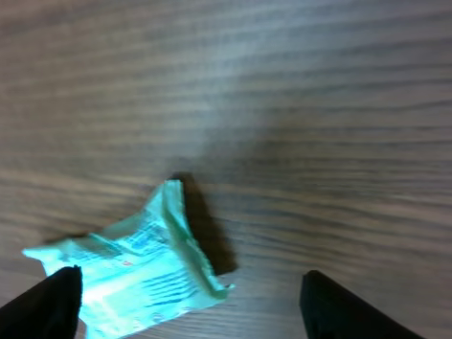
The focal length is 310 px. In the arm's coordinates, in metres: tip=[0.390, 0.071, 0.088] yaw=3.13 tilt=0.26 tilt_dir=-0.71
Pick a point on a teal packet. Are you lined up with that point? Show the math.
Teal packet: pixel (150, 282)
Where the gripper would land: (224, 189)
Error right in the image ~ -0.037 m
Error up in the image ~ -0.048 m
Image right, in the arm's axes = (cos(yaw), sin(yaw)) = (cos(3.13), sin(3.13)) = (-1.000, 0.012)
Image up, in the arm's axes = (-sin(yaw), cos(yaw)) = (-0.012, -1.000)
Move = error right * image right + error up * image up = -0.037 * (-1.000, 0.012) + (-0.048) * (-0.012, -1.000) = (0.038, 0.048) m
Target = tip + move = (0.390, 0.071) + (0.038, 0.048) = (0.428, 0.119) m
Distance to move = sqrt(0.038**2 + 0.048**2) = 0.061 m
Lined up (within 0.02 m)? 0.061 >= 0.02, so no
